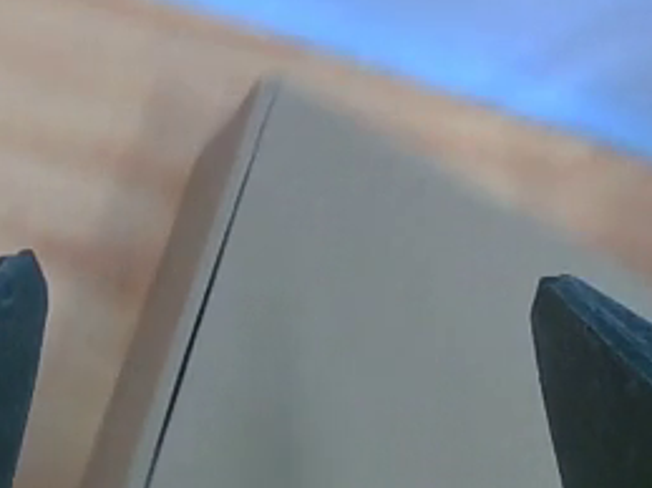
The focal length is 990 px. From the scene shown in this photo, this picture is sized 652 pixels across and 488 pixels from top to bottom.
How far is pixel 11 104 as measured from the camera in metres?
0.367

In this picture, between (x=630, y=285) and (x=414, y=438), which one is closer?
(x=414, y=438)

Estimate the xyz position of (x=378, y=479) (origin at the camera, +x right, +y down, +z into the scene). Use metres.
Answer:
(0.015, 0.070, 0.300)

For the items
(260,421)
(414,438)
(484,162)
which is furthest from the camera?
(484,162)

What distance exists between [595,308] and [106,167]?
10.98 inches

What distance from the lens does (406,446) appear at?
1.023 feet

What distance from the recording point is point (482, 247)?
377 mm

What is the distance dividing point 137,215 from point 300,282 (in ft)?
0.285

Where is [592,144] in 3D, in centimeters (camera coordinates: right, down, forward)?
(14.5, -5.5, 53.9)

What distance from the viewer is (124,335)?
13.79 inches

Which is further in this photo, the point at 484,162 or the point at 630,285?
the point at 484,162

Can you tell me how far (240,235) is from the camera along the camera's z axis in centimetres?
31.7

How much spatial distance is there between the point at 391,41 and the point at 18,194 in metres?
0.214

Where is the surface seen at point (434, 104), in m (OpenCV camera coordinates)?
(0.053, -0.070, 0.488)

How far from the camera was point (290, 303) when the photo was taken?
31.4cm

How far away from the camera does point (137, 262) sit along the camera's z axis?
36.5cm

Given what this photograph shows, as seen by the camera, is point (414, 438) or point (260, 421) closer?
point (260, 421)

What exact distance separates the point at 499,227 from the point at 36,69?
0.630 ft

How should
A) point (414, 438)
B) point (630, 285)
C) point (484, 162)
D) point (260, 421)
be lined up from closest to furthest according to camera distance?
point (260, 421) → point (414, 438) → point (630, 285) → point (484, 162)

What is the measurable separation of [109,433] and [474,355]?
0.412ft

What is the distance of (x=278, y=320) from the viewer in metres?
0.308

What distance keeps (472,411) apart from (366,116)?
173mm

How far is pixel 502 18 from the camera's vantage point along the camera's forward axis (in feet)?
1.575
